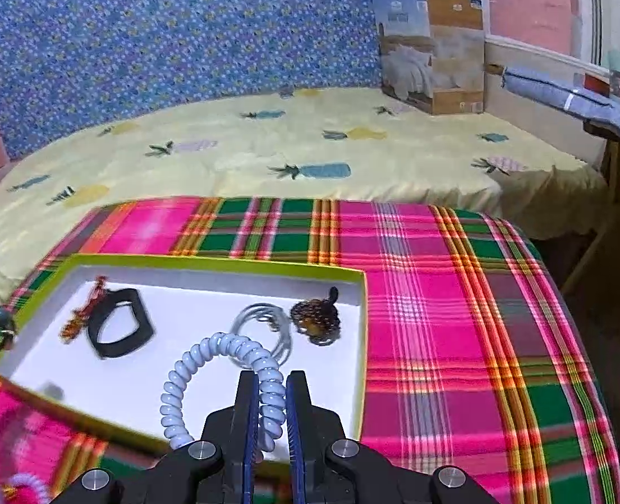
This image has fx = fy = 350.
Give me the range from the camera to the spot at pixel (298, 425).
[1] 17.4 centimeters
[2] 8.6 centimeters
2
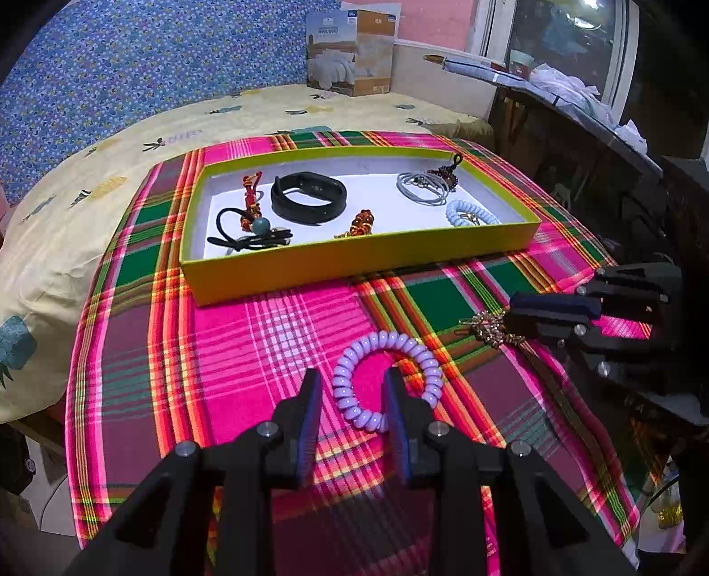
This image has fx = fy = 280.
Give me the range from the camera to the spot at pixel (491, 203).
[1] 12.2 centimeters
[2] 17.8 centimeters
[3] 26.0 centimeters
3
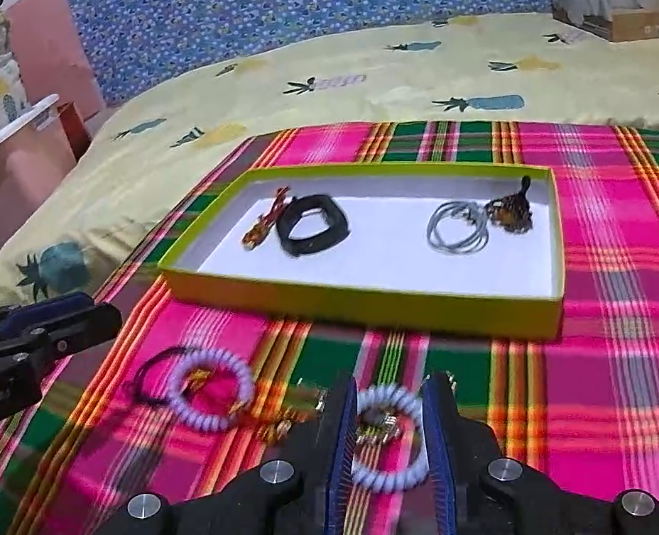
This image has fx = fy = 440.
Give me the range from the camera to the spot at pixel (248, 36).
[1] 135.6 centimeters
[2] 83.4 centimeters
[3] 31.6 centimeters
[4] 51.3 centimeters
1
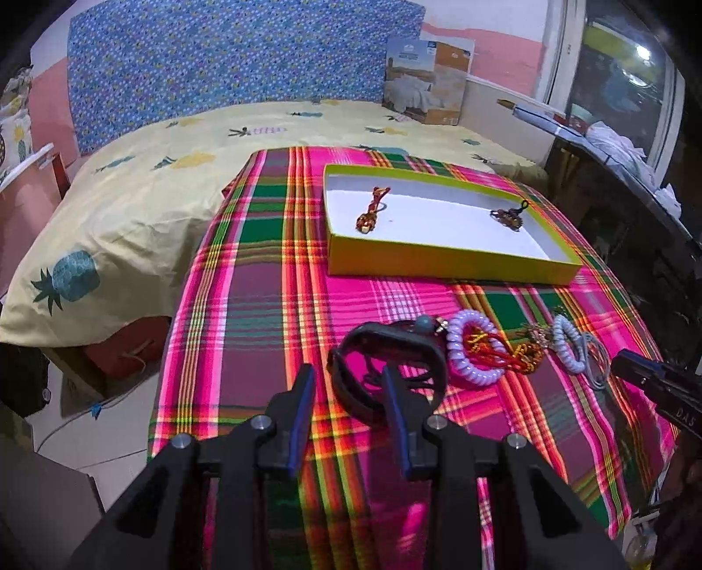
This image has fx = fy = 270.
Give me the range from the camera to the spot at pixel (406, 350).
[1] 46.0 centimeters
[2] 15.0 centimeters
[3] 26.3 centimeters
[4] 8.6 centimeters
2
